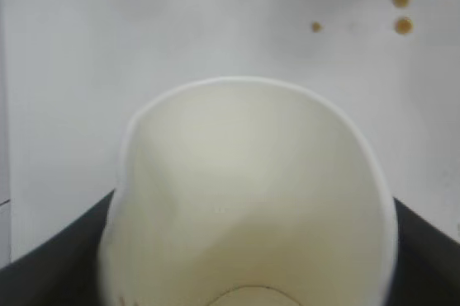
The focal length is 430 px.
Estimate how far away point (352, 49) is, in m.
0.22
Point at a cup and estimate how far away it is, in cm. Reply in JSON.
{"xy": [252, 211], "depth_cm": 16.0}
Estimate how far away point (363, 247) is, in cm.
11.3
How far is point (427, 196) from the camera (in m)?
0.23
